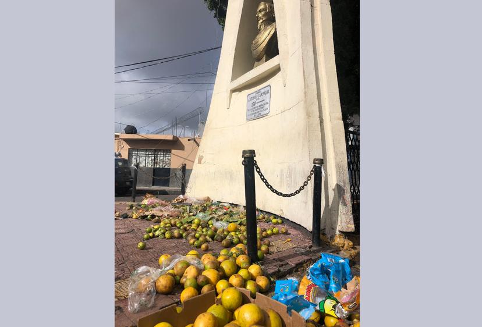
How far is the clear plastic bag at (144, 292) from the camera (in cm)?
222.7
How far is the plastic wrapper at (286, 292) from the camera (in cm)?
237.3
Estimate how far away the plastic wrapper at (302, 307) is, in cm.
198.9
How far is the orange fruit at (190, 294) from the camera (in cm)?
214.3
